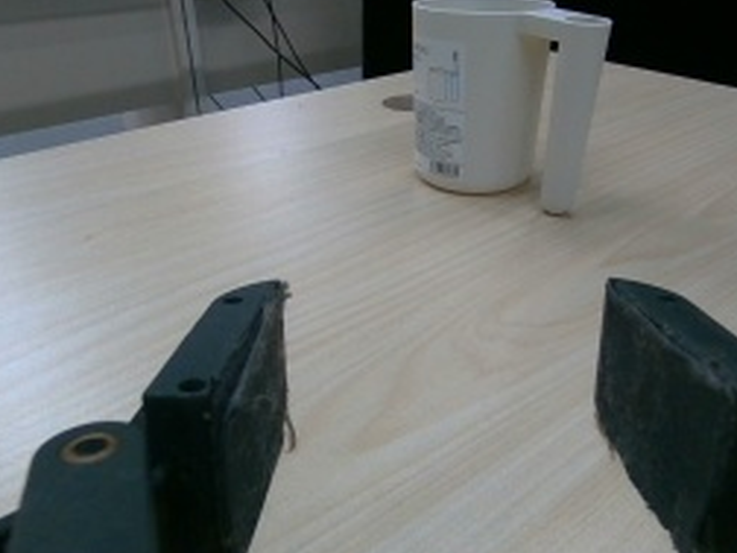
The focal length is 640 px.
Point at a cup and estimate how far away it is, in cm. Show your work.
Location: (484, 33)
Endpoints: (415, 78), (593, 115)
Size in the image = √((593 - 415)² + (115 - 78)²) = 182 px
Physical size ≈ 9.5 cm
Distance = focal length × physical size / size in the image = 640 × 9.5 / 182 = 33.4 cm
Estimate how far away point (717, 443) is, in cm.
7.1
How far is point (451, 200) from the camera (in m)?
0.358
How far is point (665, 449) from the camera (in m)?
0.083
